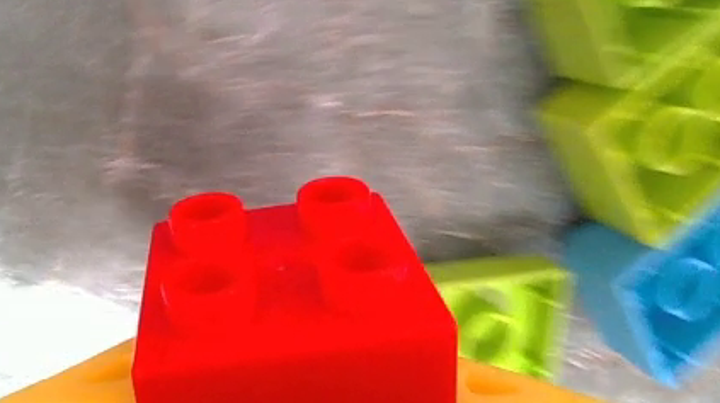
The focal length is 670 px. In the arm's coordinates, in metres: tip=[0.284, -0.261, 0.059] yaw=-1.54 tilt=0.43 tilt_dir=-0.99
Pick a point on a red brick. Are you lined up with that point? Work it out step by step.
Red brick: at (295, 388)
Going straight down, the gripper lands at: (233, 271)
Offset right in the image: about -0.012 m, ignoring height (the point only appears right of the landing spot because of the viewpoint)
Offset up in the image: about 0.020 m, ignoring height (the point only appears below the landing spot because of the viewpoint)
Image right, in the arm's axes = (cos(yaw), sin(yaw)) = (cos(-1.54), sin(-1.54)) = (0.031, -1.000)
Image up, in the arm's axes = (-sin(yaw), cos(yaw)) = (1.000, 0.031)
Move = offset right * image right + offset up * image up = -0.012 * (0.031, -1.000) + 0.020 * (1.000, 0.031) = (0.020, 0.013) m
Goal = tip + move = (0.284, -0.261) + (0.020, 0.013) = (0.304, -0.248) m
Distance to move = sqrt(0.020^2 + 0.013^2) = 0.024 m
Lined up (within 0.02 m)? 0.024 >= 0.02, so no
